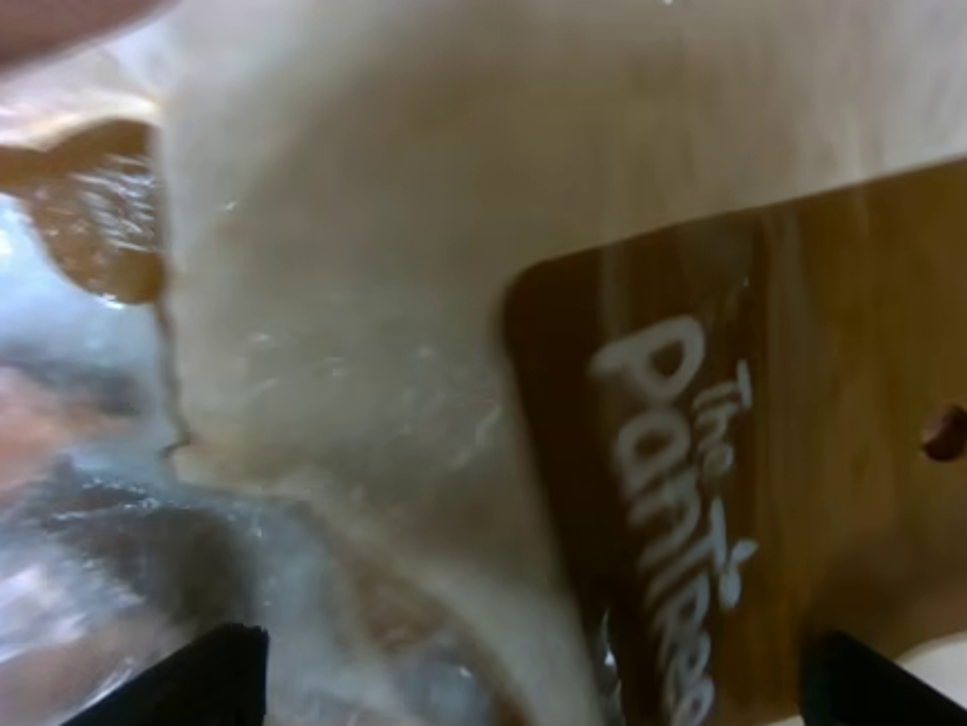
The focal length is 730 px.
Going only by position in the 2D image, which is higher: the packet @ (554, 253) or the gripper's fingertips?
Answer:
The packet @ (554, 253).
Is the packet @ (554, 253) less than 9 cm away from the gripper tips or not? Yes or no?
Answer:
Yes.
